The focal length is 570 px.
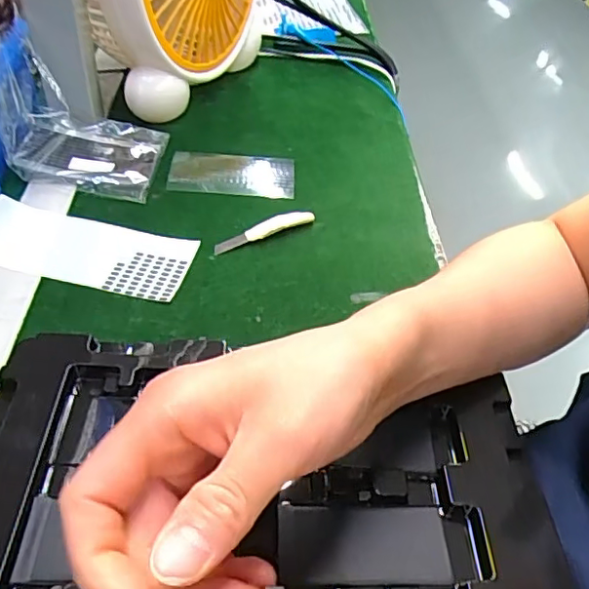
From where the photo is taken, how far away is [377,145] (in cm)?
56.0

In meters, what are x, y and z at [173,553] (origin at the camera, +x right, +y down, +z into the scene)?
(-0.034, 0.074, 0.163)

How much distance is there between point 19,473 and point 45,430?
0.074 feet

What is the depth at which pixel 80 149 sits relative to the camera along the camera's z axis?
0.49m

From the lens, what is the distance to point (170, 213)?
1.506ft

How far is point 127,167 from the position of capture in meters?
0.48

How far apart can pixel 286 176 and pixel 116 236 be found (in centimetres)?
15.9

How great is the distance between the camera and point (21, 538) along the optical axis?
0.819ft

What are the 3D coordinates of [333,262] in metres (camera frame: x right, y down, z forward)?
(0.030, -0.024, 0.440)

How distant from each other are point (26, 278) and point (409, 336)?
28.1 centimetres

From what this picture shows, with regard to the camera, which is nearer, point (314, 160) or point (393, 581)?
point (393, 581)

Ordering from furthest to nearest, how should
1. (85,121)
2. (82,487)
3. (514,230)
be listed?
(85,121), (514,230), (82,487)

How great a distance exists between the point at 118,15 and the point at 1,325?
0.28 meters

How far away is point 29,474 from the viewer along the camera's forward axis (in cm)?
26.6

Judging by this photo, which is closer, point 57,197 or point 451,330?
point 451,330

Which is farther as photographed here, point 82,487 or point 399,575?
point 399,575

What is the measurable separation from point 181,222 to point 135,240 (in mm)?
38

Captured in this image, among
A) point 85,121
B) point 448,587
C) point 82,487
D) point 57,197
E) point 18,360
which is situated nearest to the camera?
point 82,487

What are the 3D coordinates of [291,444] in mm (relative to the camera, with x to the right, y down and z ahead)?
(-1, 49, 188)

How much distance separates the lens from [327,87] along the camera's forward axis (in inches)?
24.82

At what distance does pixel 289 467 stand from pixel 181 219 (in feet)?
1.00

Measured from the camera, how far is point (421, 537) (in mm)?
266

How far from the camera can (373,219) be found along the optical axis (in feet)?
1.57
